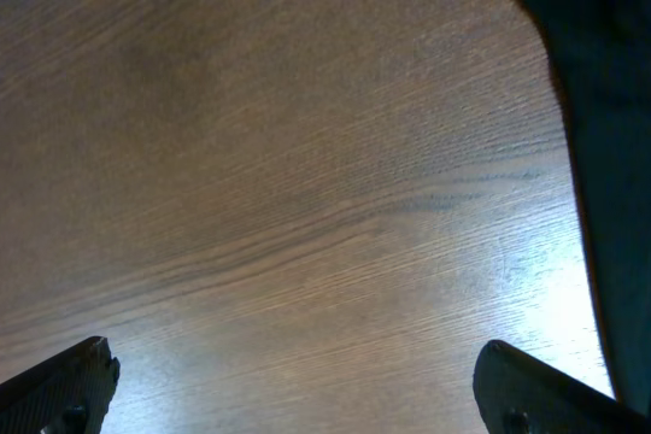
(1) how far do I still have to push forward to be even with the black garment at pixel (615,40)
Report lengths in centimeters.
Solution: 14.5 centimeters
(2) what's the side-to-side gap from the fingers to the black garment at pixel (615,40)
Report lengths in centimeters.
Solution: Right: 16.2 centimeters
